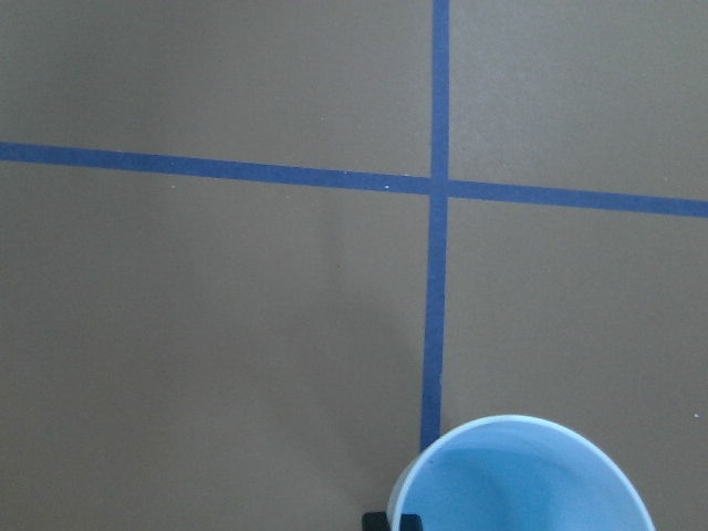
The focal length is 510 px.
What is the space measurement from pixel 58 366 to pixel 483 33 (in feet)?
0.952

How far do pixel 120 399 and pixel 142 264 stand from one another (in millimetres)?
67

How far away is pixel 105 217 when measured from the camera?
10.34 inches

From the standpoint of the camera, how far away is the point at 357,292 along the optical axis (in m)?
0.265

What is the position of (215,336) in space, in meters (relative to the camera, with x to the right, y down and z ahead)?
(-0.069, 0.034, 0.256)

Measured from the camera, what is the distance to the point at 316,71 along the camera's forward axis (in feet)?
0.939

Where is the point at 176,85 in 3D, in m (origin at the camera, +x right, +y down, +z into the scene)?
(-0.096, -0.099, 0.278)

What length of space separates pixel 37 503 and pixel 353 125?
0.794 feet

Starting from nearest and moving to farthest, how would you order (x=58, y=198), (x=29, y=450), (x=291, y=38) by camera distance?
(x=29, y=450) < (x=58, y=198) < (x=291, y=38)

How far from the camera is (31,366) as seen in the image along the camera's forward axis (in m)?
0.247

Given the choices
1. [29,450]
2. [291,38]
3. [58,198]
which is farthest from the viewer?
[291,38]

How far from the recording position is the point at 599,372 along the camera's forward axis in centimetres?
26.7

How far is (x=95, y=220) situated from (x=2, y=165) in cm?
5.7

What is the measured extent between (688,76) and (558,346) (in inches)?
7.22

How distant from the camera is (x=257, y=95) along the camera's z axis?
0.281 meters

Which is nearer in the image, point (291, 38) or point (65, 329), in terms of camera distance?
point (65, 329)

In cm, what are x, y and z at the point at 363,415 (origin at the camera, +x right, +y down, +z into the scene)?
(0.5, 7.3, 25.4)

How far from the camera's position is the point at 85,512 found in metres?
0.237

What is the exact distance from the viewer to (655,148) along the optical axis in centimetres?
29.3

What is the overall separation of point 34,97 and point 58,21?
0.046 meters

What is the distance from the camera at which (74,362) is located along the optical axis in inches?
9.79

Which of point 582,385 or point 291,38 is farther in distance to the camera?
point 291,38

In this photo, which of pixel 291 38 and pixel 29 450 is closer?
pixel 29 450
